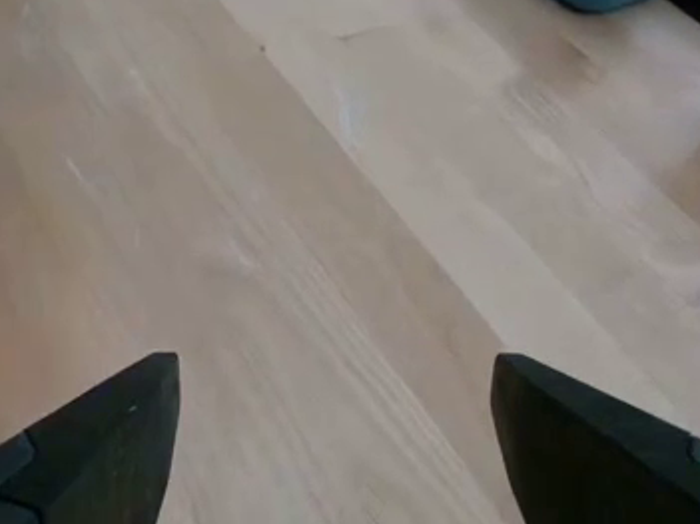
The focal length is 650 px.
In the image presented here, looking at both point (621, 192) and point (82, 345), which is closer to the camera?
point (82, 345)

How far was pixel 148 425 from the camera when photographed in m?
0.086

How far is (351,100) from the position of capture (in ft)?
1.105

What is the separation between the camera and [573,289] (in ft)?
0.972

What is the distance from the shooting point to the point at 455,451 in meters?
0.237

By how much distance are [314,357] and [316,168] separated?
0.098 meters

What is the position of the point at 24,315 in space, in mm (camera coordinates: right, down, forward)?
(-119, 20, 226)

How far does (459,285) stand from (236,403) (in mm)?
110

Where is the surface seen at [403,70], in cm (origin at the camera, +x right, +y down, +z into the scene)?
(2.8, -10.5, 36.1)

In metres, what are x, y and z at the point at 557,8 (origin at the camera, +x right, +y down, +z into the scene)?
(0.132, -0.163, 0.433)

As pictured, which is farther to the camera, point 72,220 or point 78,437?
point 72,220

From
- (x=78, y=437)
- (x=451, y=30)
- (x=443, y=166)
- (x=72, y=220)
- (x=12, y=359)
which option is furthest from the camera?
(x=451, y=30)

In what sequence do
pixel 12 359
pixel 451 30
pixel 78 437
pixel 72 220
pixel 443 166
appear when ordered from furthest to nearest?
1. pixel 451 30
2. pixel 443 166
3. pixel 72 220
4. pixel 12 359
5. pixel 78 437

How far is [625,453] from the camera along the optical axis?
75mm

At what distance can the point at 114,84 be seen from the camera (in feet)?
1.000

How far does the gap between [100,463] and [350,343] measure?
18.6cm

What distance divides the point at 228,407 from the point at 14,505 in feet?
0.567

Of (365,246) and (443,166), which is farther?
(443,166)

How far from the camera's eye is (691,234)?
1.100ft

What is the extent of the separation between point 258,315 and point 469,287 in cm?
9.3

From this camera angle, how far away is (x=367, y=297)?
0.267 meters

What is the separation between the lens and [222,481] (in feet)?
0.690

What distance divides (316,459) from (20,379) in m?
0.106
